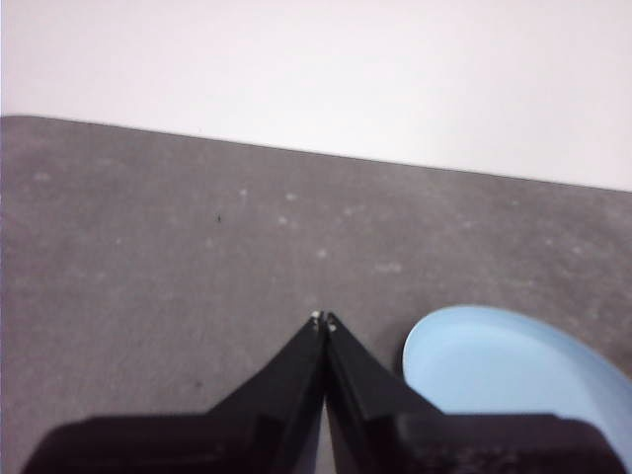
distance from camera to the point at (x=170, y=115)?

29.0 in.

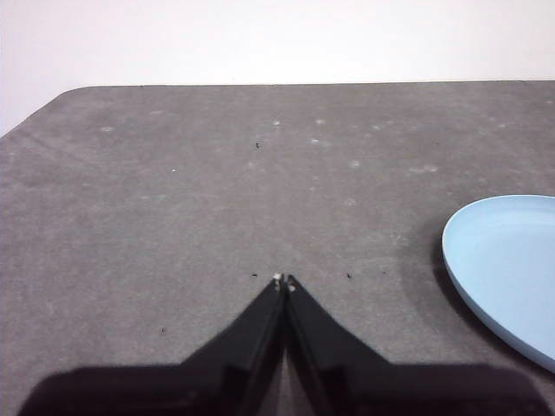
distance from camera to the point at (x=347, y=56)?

28.9 in.

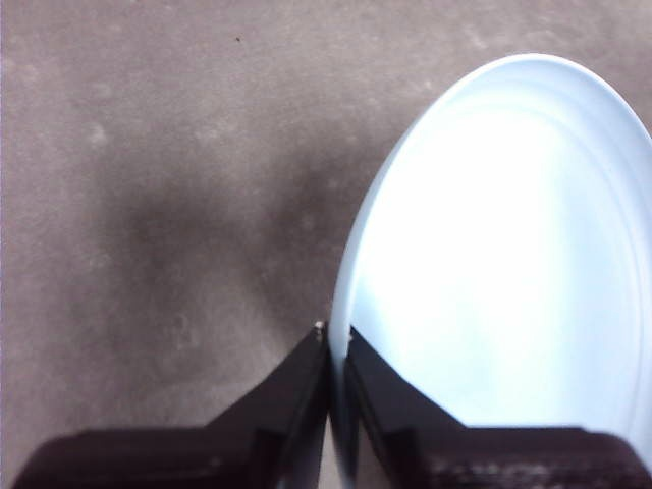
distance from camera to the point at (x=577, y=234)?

8.3 in.

